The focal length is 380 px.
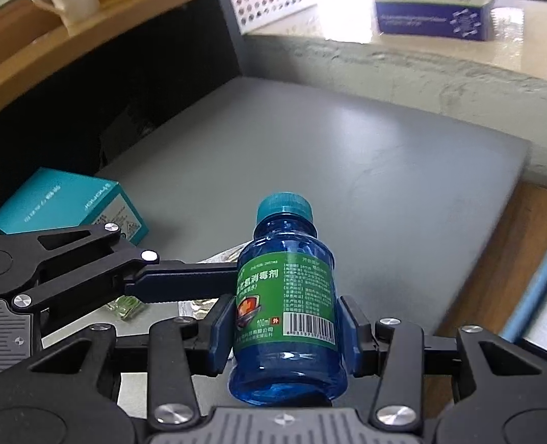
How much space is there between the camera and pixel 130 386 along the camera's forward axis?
0.688 ft

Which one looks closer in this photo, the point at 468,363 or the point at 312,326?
the point at 468,363

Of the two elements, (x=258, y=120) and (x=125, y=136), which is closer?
(x=258, y=120)

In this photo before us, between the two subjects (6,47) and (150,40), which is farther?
(6,47)

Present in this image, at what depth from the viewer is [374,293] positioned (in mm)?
217

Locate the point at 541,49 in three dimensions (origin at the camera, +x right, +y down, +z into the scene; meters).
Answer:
(0.278, -0.179, 0.292)

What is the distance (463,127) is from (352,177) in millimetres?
119

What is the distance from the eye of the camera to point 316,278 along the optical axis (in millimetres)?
131

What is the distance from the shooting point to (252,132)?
1.260 feet

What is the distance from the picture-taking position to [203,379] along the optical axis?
0.670 feet

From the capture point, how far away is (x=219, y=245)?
0.914ft

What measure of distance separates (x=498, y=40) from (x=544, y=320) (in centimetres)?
31.1

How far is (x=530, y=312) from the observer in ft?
0.527

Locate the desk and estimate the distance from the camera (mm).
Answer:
(348, 178), 295 mm

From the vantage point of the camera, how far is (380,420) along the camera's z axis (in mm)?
56

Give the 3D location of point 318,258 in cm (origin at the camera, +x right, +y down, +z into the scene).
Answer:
(1.6, 1.3, 13.9)

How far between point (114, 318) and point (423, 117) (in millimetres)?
316

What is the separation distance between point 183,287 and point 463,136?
10.45 inches
